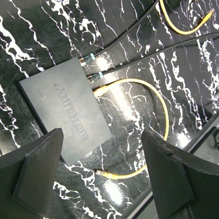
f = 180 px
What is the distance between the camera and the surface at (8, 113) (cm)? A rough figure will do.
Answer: 27 centimeters
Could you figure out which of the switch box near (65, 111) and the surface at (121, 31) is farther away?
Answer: the surface at (121, 31)
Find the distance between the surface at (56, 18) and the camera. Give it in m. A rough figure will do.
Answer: 0.29 meters
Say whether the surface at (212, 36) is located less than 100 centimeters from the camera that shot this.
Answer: yes
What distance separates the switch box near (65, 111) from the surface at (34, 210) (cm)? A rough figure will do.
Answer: 21 centimeters
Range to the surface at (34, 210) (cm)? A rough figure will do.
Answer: 9 centimeters
